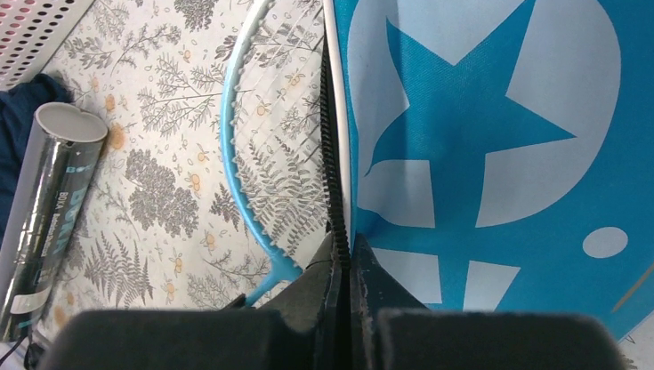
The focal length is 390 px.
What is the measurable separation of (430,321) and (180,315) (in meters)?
0.02

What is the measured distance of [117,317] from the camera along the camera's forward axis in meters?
0.04

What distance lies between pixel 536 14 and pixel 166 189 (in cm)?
36.3

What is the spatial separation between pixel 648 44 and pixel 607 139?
0.151 feet

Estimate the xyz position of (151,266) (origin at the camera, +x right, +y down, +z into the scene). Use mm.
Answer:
(-196, 92, 441)

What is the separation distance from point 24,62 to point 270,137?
1.277 feet

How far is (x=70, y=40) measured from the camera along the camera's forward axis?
48.6cm

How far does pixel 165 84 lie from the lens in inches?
15.46

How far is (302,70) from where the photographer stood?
297 millimetres

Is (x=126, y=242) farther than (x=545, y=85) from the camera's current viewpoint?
Yes

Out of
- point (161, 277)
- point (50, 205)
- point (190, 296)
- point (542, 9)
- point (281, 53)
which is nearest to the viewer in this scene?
point (542, 9)

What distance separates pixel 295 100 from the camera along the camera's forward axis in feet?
1.00

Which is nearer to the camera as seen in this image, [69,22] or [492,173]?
[492,173]

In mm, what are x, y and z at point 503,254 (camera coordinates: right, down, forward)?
(102, 40, 216)

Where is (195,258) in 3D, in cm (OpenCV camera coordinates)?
(-13.3, 7.4, 39.6)

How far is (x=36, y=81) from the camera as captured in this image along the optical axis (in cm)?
50.8

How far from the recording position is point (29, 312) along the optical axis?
1.819ft

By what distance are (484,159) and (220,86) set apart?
0.795 ft

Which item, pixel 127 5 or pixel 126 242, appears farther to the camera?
pixel 126 242

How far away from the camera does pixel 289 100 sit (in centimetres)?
30.8

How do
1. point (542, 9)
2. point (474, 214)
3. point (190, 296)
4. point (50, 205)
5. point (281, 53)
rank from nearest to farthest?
point (542, 9), point (474, 214), point (281, 53), point (190, 296), point (50, 205)

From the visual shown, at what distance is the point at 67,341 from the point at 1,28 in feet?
1.78

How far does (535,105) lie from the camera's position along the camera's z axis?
19.4 centimetres
